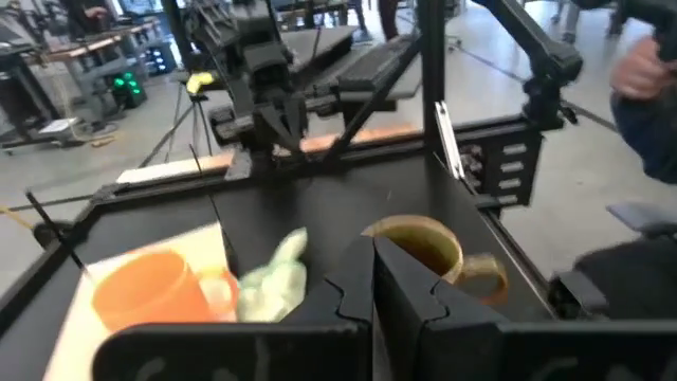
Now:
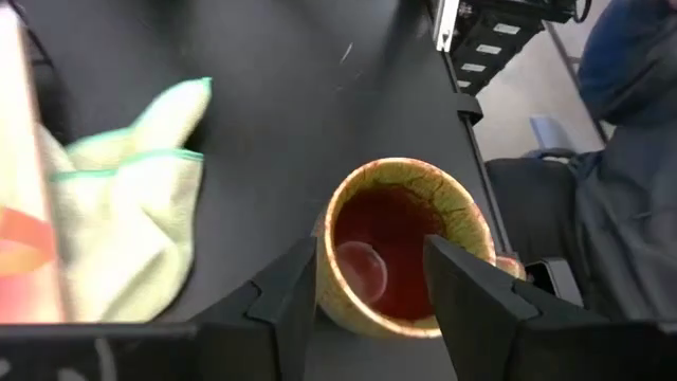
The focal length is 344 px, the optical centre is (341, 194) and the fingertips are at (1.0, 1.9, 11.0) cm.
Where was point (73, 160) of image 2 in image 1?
[242, 282]
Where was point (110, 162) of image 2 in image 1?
[259, 279]
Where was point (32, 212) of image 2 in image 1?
[226, 299]
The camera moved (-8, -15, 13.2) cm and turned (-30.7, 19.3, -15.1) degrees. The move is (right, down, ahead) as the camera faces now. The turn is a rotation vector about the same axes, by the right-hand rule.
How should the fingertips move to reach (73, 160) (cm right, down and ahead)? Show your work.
In image 1: (242, 282)
Lens distortion: small
Corrected for the turn = (242, 282) rotated by (30.7, -19.3, 15.1) degrees = (92, 37)
Parallax in y = 37 − 160 = -123 px
Pixels from centre = 37 − 194 = -157 px
Depth = (focal length × move down − pixels from centre × move ahead) / parallax = (344 × (-15) − (-157) × 13.2) / (-123) = (-5160 − (-2072.4)) / (-123) = -3087.6 / (-123) = 25.1 cm
Right of the camera ≈ -19.8 cm
Down from the camera ≈ -2.5 cm
Offset = (right, down, depth) − fingertips = (-19.8, -2.5, 25.1) − (1.0, 1.9, 11.0) = (-20.8, -4.4, 14.1) cm
Is that point where the fingertips would close? no
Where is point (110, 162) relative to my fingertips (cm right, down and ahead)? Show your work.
In image 1: (259, 279)
Lens distortion: small
Corrected for the turn = (259, 279) rotated by (30.7, -19.3, 15.1) degrees = (116, 40)
Parallax in y = 40 − 162 = -122 px
Pixels from centre = 40 − 194 = -154 px
Depth = (focal length × move down − pixels from centre × move ahead) / parallax = (344 × (-15) − (-154) × 13.2) / (-122) = (-5160 − (-2032.8)) / (-122) = -3127.2 / (-122) = 25.6 cm
Right of the camera = (x − centre x) × depth / focal length = (110 − 341) × 25.6 / 344 = -17.2 cm
Down from the camera = (y − centre y) × depth / focal length = (162 − 194) × 25.6 / 344 = -2.4 cm
Offset = (right, down, depth) − fingertips = (-17.2, -2.4, 25.6) − (1.0, 1.9, 11.0) = (-18.2, -4.3, 14.6) cm
Is that point where the fingertips would close? no
